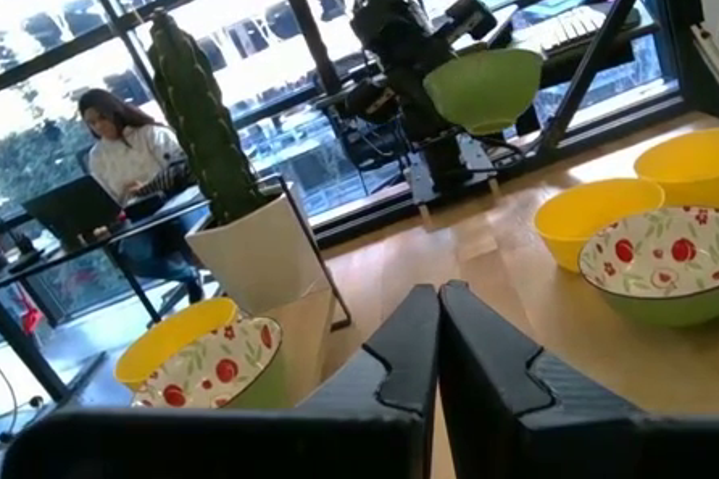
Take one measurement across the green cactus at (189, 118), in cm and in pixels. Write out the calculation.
Actual size ≈ 6.1 cm
Edges: (171, 126), (222, 104)
Size in the image = sqrt((222 - 171)^2 + (126 - 104)^2) = 56 px
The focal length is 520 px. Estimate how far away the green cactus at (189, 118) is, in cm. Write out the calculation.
Depth = focal length * actual size / size in the image = 520 * 6.1 / 56 = 56.6 cm
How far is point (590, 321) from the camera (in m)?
0.41
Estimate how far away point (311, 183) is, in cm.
341.4
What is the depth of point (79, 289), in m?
3.32
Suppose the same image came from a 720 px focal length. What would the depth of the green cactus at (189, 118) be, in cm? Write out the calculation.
Depth = focal length * actual size / size in the image = 720 * 6.1 / 56 = 78.4 cm
